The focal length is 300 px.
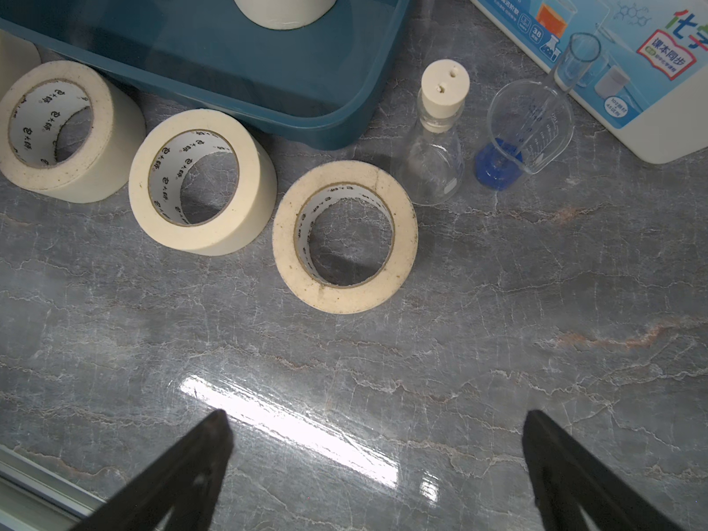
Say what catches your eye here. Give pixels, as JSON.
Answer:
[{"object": "glass flask", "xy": [436, 151]}]

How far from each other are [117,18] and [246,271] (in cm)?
29.6

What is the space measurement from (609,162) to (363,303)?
0.817 feet

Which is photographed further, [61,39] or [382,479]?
[61,39]

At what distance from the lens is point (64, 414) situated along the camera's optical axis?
0.293 metres

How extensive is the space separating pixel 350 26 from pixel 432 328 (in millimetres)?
284

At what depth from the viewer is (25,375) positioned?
30.2 centimetres

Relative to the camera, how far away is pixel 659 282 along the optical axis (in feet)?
0.771

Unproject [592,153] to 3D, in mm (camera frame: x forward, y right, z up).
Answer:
(254, 216, 94)

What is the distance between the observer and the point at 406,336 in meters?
0.259

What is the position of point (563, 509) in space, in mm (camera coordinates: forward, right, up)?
(78, 56, -61)

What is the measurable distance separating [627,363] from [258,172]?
33.9 centimetres

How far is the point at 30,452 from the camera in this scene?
294 millimetres

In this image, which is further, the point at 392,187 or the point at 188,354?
the point at 188,354

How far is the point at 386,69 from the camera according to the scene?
0.228 m

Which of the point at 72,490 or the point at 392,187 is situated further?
the point at 72,490

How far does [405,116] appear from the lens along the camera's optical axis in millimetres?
281

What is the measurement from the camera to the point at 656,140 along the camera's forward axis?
0.716 ft
